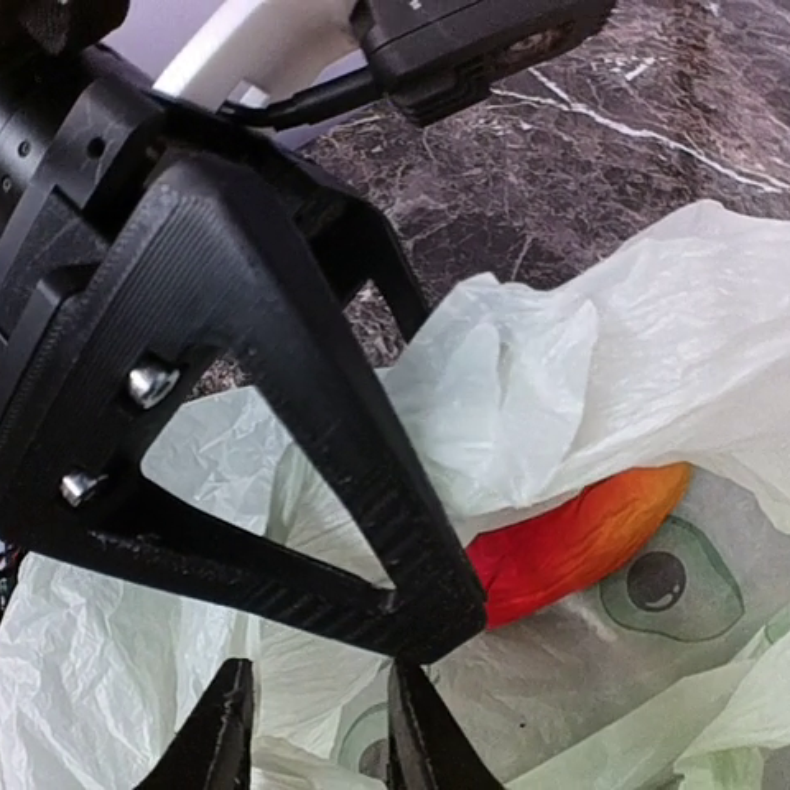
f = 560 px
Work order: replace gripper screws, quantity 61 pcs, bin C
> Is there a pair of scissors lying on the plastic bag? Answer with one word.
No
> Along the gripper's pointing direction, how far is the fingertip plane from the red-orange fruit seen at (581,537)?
2.4 in
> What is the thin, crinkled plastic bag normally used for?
It is normally used for carrying or holding items such as shopping.
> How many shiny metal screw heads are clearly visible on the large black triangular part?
Two screw heads.
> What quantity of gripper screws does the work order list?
The work order lists 61 pcs of gripper screws.
